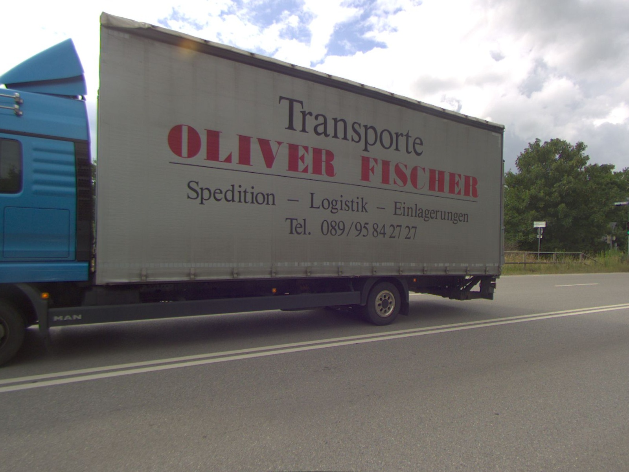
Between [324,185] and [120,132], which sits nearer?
[120,132]

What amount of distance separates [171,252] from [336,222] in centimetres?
253

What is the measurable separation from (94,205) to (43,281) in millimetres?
1019

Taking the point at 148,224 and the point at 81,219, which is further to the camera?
the point at 148,224

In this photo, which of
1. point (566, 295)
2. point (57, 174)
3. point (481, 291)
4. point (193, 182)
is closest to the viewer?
point (57, 174)

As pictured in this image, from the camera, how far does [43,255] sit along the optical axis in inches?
174

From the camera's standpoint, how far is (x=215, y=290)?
17.1 feet

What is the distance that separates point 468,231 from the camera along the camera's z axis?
7802 mm

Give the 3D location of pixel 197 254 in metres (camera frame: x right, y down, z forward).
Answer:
(-1.63, 0.25, 5.44)

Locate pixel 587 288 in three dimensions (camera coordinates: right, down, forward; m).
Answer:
(9.03, 1.67, 12.72)

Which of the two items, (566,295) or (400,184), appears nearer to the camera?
(400,184)

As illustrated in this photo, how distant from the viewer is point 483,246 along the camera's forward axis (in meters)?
8.10

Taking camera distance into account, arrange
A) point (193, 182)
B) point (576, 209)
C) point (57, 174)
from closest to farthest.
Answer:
point (57, 174) < point (193, 182) < point (576, 209)

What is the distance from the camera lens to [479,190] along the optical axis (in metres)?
8.01

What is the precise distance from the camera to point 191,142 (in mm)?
5841

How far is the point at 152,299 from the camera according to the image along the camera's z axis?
4.91m

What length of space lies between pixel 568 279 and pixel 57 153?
17855 mm

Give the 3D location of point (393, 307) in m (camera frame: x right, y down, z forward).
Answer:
(1.71, 1.49, 8.34)

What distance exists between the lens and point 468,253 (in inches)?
302

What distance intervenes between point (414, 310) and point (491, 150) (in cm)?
374

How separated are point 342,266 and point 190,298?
2.40 metres

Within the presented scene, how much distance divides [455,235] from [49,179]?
6665mm

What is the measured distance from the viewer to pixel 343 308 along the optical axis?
8.24m
